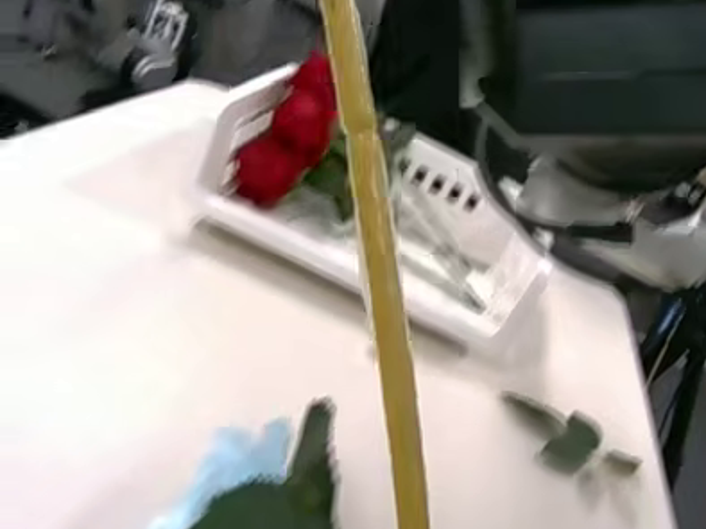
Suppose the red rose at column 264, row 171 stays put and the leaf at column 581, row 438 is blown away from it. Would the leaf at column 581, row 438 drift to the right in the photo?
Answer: yes
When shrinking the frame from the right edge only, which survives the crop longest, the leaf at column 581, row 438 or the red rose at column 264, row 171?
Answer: the red rose
